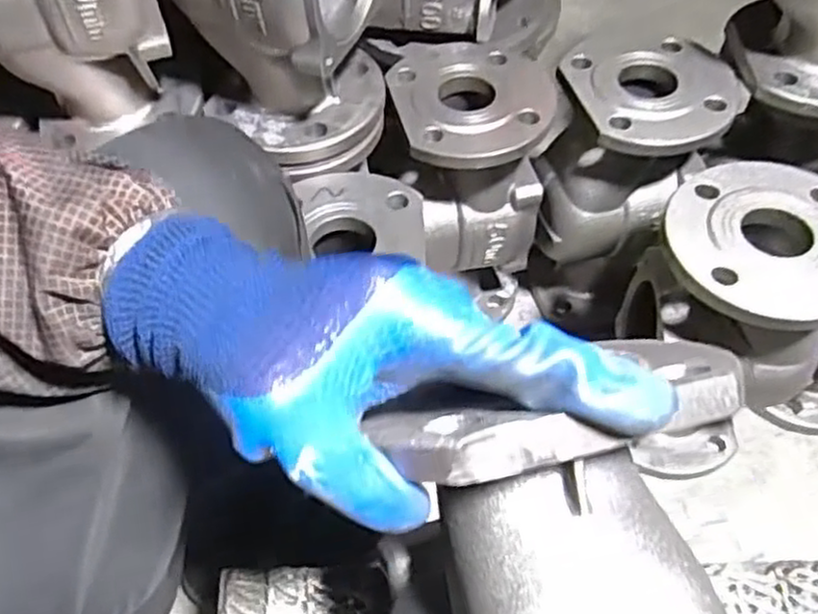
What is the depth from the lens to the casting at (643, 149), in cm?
69.3
